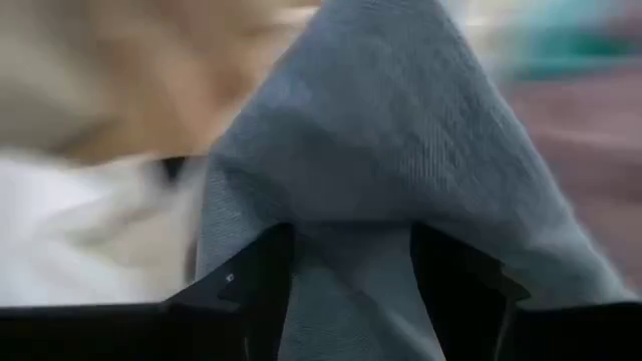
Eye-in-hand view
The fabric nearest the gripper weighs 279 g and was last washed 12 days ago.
**How much more depth does pixel (216, 76) have than pixel (363, 25) in m? No need to be exact. Digits only.**
0.20

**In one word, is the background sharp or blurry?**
Blurry

**does the grey-blue garment located at (371, 150) exceed 0.05 meters in distance from the camera**
yes

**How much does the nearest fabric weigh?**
The nearest fabric weighs 279 g.

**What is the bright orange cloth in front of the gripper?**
The cloth in front of the gripper is grey-blue, not bright orange.

**How far is pixel (59, 103) from where the picture was taken in m? No need to be exact. Digits only.**
0.25

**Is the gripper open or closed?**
Partly open

